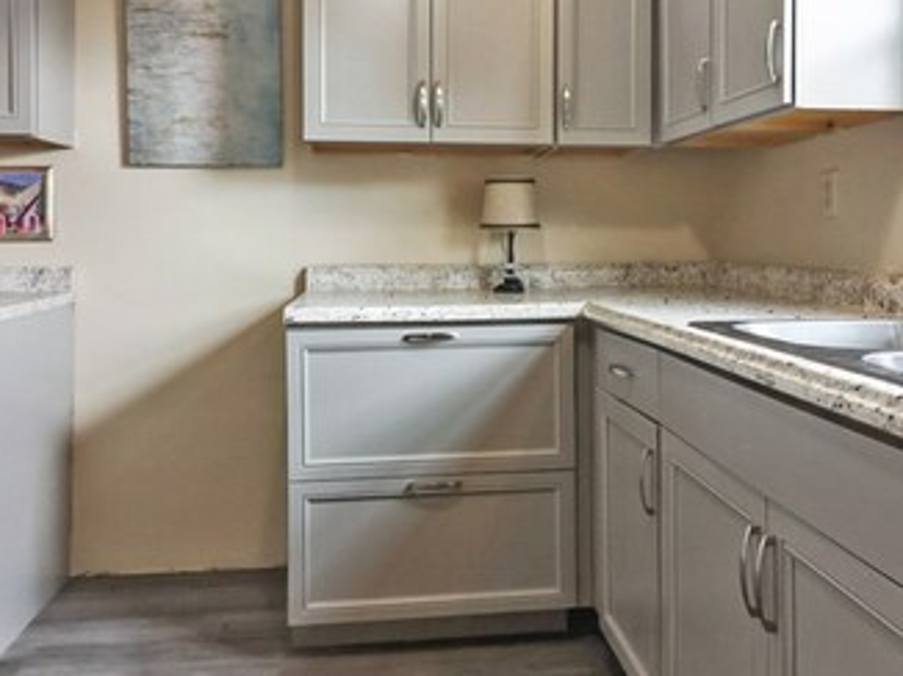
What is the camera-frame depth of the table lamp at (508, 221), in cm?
261.1
